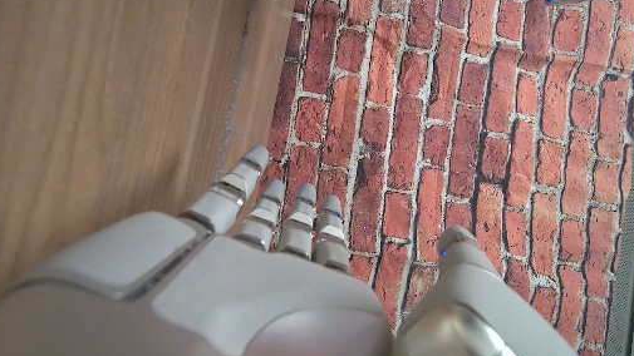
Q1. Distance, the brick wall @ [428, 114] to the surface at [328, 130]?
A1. 21.9cm

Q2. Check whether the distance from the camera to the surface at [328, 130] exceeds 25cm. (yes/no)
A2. yes

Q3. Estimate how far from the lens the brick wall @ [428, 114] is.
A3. 59.2cm

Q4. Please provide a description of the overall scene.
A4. A pale grey robotic hand with its digits extended reaches into view from the bottom of the image. Beyond it is a surface with a red brick pattern and light mortar lines, while a brown wood-grained surface occupies the left side.

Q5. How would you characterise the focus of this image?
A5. The image is somewhat soft, particularly on the nearest parts of the robotic hand and the wood-grained surface.

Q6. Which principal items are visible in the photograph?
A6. A robotic hand, a brick-patterned surface and a wood-grained surface.

